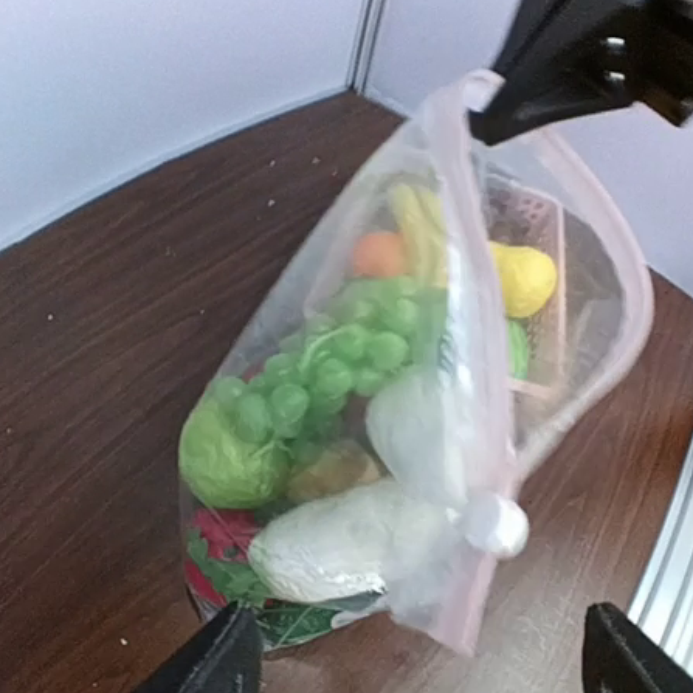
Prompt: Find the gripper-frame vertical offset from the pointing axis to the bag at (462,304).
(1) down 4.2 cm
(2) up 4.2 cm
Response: 2

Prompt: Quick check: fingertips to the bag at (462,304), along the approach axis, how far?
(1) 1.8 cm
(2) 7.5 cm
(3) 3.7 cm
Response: 2

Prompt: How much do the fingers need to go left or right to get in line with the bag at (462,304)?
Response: right 1.1 cm

